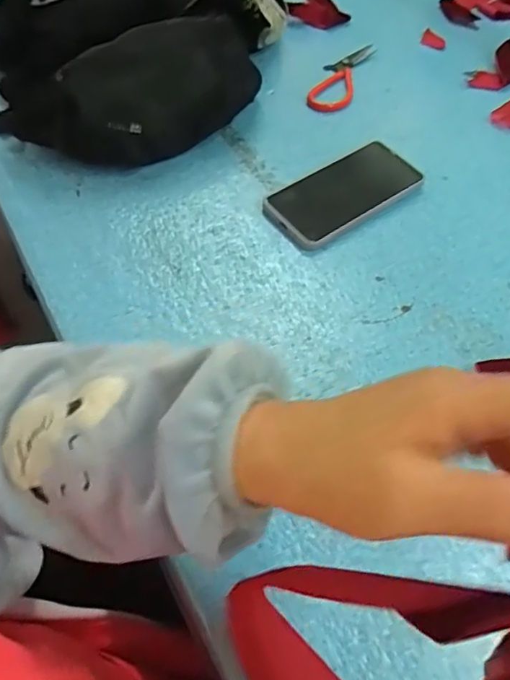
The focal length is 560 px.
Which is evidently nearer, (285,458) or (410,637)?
(285,458)

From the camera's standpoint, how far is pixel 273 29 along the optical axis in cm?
64.9

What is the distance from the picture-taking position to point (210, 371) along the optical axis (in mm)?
236

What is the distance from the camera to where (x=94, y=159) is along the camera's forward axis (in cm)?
54.9

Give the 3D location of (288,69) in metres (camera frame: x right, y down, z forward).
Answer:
(0.043, -0.341, 0.679)

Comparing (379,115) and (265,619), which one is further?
(379,115)

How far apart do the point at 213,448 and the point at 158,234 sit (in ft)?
1.082

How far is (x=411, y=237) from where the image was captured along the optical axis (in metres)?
0.534

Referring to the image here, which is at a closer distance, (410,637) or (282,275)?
(410,637)

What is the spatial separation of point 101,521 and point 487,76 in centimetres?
69.2

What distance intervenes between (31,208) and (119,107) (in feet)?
0.421

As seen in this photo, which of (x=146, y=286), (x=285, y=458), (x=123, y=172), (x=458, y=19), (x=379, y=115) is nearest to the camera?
(x=285, y=458)

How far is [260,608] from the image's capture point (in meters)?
0.359

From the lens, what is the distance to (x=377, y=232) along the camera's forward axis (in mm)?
534

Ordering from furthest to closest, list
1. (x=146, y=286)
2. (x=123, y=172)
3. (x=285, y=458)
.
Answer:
1. (x=123, y=172)
2. (x=146, y=286)
3. (x=285, y=458)

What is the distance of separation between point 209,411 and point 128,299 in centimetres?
27.0

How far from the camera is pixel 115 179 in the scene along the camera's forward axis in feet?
1.820

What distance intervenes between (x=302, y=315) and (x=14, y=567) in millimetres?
280

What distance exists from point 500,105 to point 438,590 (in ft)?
2.019

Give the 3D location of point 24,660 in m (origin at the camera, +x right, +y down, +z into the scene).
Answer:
(-0.104, 0.144, 0.271)

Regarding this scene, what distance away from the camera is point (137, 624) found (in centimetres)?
43.9

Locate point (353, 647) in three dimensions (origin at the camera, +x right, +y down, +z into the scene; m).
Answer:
(0.060, 0.185, 0.352)

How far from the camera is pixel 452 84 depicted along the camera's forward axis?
67.8 cm
